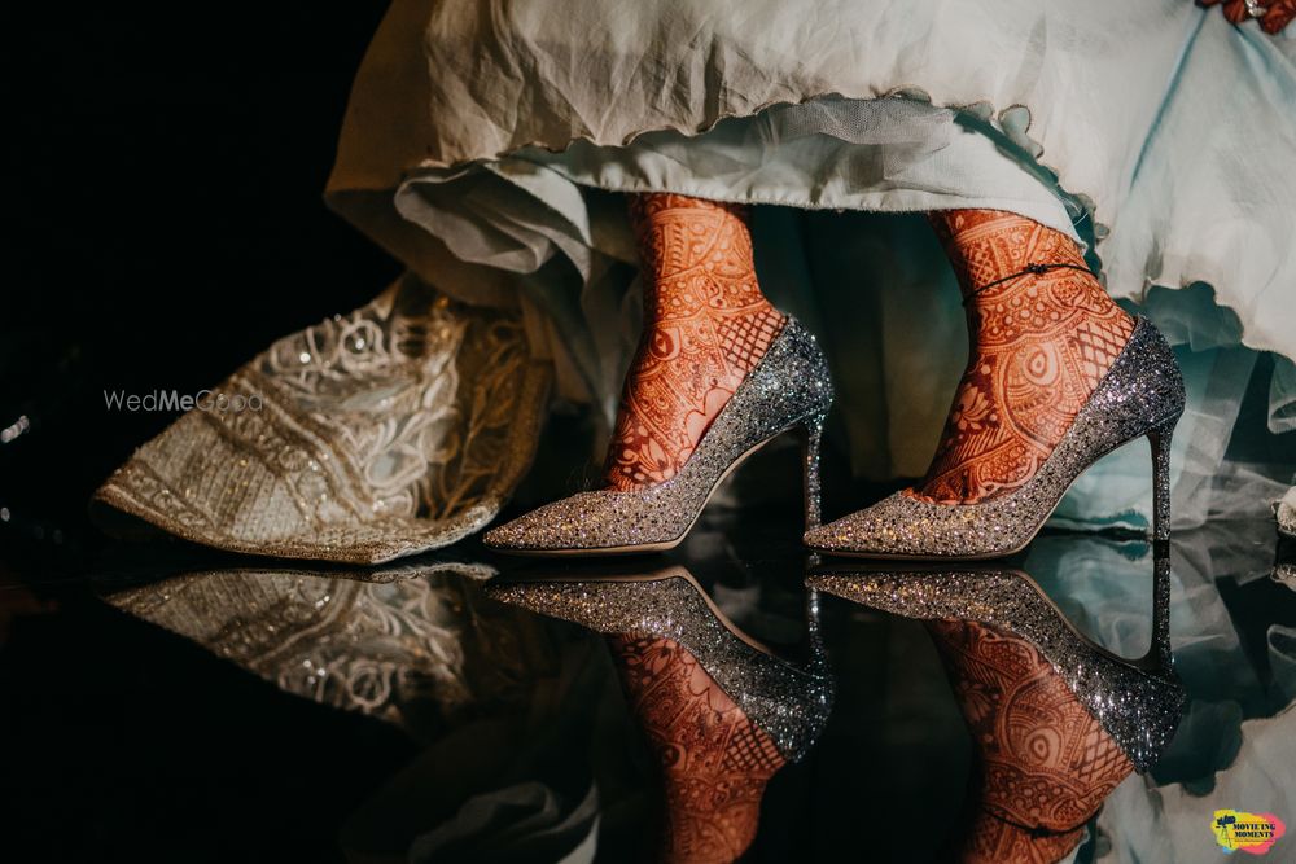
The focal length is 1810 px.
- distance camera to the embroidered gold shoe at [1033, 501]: 108.5 centimetres.
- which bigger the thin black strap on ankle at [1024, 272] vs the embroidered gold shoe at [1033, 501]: The embroidered gold shoe.
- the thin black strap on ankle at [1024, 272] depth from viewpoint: 110.0 centimetres.
